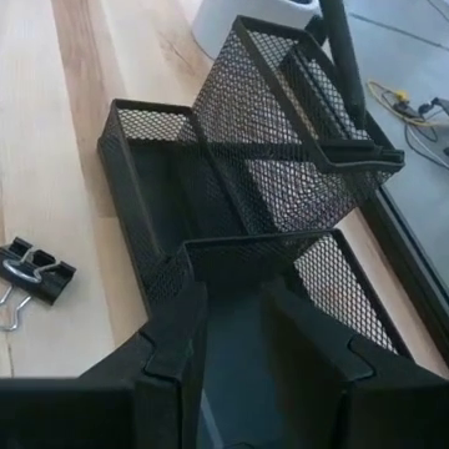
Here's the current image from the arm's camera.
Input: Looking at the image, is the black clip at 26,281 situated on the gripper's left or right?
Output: Left.
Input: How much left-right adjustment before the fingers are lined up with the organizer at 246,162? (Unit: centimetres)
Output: 1.6cm to the right.
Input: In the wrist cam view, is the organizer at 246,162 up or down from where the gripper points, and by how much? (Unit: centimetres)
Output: 1.2cm up.
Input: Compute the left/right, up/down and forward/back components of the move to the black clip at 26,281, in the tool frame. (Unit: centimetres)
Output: 8.4cm to the left, 2.9cm down, 6.0cm forward.
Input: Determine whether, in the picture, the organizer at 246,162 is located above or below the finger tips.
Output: Above.
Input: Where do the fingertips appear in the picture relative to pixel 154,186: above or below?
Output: Below.
